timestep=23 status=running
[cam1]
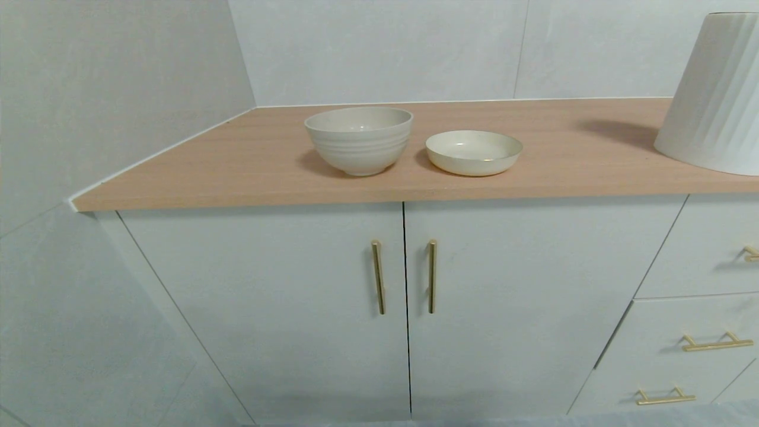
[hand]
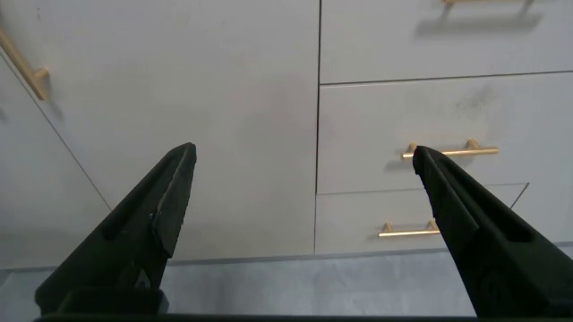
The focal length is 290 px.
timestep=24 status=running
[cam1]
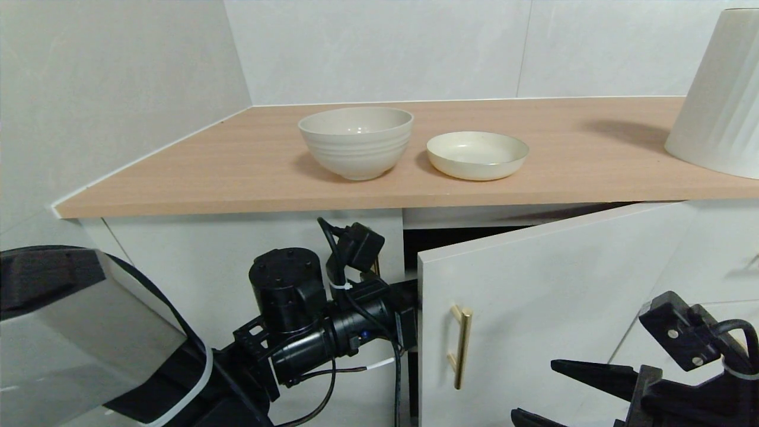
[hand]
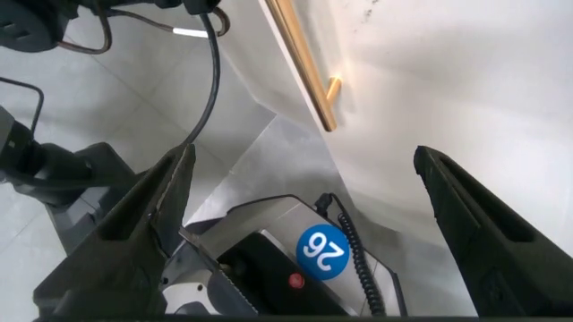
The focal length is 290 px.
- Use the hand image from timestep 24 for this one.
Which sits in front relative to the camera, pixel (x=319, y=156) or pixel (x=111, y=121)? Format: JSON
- {"result": "pixel (x=111, y=121)"}
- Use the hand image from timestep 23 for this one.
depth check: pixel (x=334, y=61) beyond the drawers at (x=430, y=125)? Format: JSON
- {"result": false}
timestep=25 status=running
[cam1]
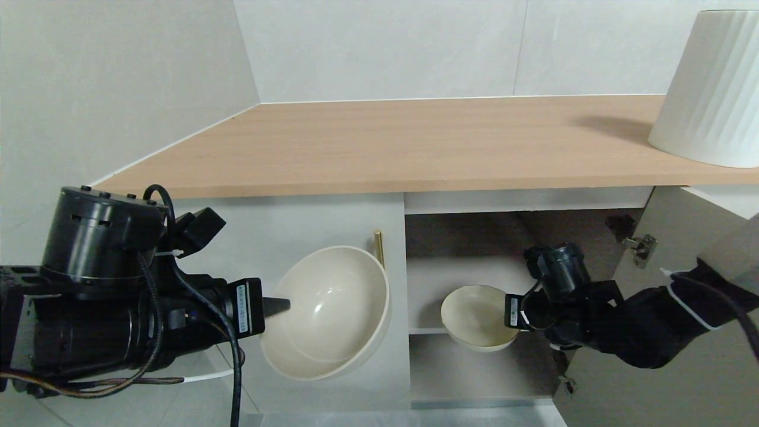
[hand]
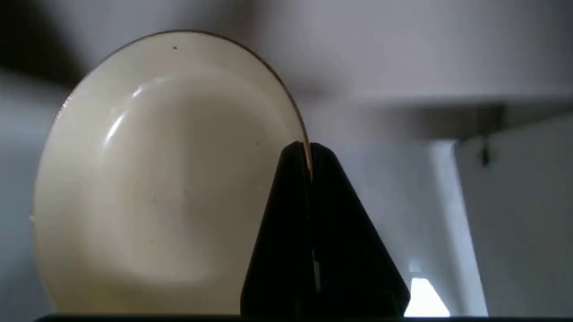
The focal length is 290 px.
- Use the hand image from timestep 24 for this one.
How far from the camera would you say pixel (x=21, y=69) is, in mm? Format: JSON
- {"result_mm": 502}
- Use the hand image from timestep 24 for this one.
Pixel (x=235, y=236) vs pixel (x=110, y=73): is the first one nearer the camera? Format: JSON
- {"result": false}
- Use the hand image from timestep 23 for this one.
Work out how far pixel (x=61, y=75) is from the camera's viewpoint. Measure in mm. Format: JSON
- {"result_mm": 384}
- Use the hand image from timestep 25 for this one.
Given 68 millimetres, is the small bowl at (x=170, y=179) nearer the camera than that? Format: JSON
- {"result": false}
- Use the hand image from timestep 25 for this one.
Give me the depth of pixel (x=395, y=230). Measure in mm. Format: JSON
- {"result_mm": 590}
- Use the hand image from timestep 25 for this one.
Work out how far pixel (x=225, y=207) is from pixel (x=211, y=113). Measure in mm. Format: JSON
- {"result_mm": 50}
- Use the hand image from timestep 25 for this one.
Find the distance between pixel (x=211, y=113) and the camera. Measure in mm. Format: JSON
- {"result_mm": 154}
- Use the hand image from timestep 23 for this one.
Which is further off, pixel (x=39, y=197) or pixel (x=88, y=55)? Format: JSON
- {"result": "pixel (x=39, y=197)"}
